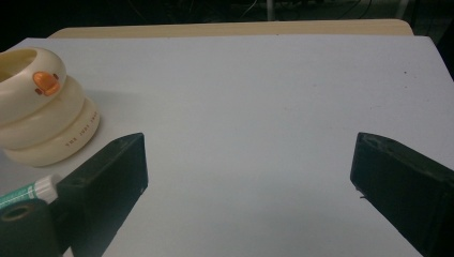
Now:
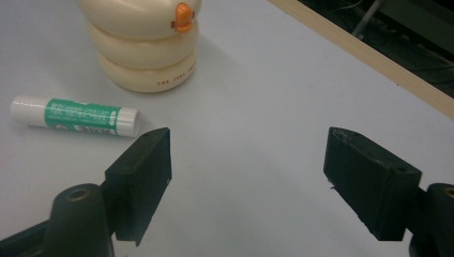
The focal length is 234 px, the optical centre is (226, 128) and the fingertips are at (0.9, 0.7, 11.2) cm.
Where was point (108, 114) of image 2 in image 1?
[25, 191]
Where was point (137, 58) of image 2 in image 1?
[32, 133]
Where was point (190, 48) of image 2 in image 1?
[79, 103]
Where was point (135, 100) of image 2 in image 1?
[53, 169]
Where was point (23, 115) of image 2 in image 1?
out of view
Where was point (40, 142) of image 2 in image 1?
out of view
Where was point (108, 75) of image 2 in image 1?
[23, 163]
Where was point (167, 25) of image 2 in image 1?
[34, 93]
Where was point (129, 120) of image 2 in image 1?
[46, 186]
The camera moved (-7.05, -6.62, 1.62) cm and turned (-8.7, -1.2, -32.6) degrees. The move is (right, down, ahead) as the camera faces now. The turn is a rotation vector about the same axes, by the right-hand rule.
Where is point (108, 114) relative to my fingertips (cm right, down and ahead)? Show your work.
In image 1: (25, 191)
Lens distortion: small
Without the rotation = (25, 191) rotated by (8.7, 1.2, 32.6) degrees = (39, 41)
Disparity in y = 41 - 114 = -73 px
Pixels from centre = 41 - 128 = -87 px
Depth = (focal length × move down - pixels from centre × move ahead) / disparity = (234 × (-6.62) - (-87) × 1.62) / (-73) = (-1549.08 - (-140.94)) / (-73) = -1408.14 / (-73) = 19.3 cm
Right of the camera = (x - centre x) × depth / focal length = (108 - 226) × 19.3 / 234 = -9.7 cm
Down from the camera = (y - centre y) × depth / focal length = (114 - 128) × 19.3 / 234 = -1.2 cm
From the fingertips = (right, down, depth) - fingertips = (-9.7, -1.2, 19.3) - (0.9, 0.7, 11.2) = (-10.6, -1.9, 8.1) cm
Is that point where the fingertips would close? no
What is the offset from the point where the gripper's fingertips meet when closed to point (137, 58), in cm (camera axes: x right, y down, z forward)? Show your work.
In image 1: (32, 133)
Lens distortion: small
Without the rotation = (32, 133) rotated by (8.7, 1.2, 32.6) degrees = (70, -8)
Disparity in x = 70 - 137 = -67 px
Pixels from centre = 70 - 226 = -156 px
Depth = (focal length × move right - pixels from centre × move ahead) / disparity = (234 × (-7.05) - (-156) × 1.62) / (-67) = (-1649.7 - (-252.72)) / (-67) = -1396.98 / (-67) = 20.9 cm
Right of the camera = (x - centre x) × depth / focal length = (137 - 226) × 20.9 / 234 = -7.9 cm
Down from the camera = (y - centre y) × depth / focal length = (58 - 128) × 20.9 / 234 = -6.3 cm
From the fingertips = (right, down, depth) - fingertips = (-7.9, -6.3, 20.9) - (0.9, 0.7, 11.2) = (-8.8, -7.0, 9.7) cm
Is that point where the fingertips would close? no
